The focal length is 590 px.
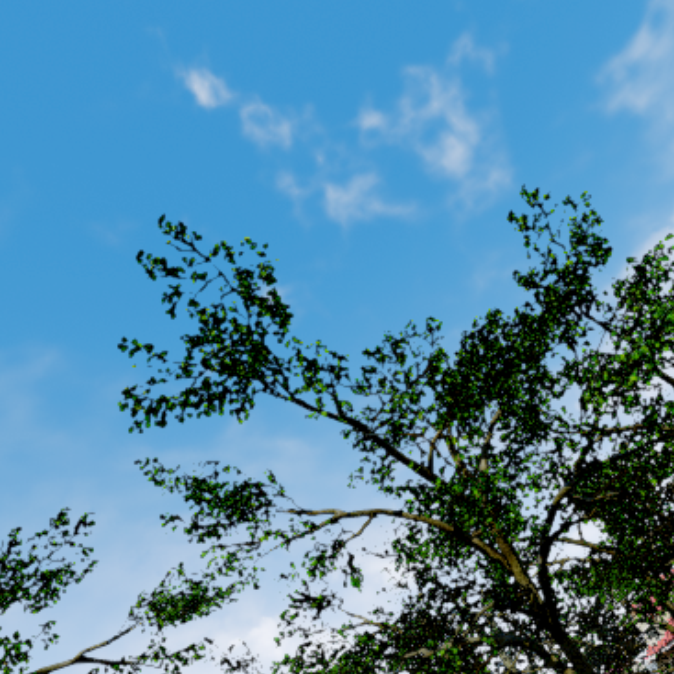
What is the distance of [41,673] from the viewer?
2084 cm

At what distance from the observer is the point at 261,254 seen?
38.3ft

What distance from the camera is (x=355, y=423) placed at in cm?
1452

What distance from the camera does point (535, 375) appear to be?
15.1 m

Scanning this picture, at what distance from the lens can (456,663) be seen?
554 inches

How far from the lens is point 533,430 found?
1861 cm
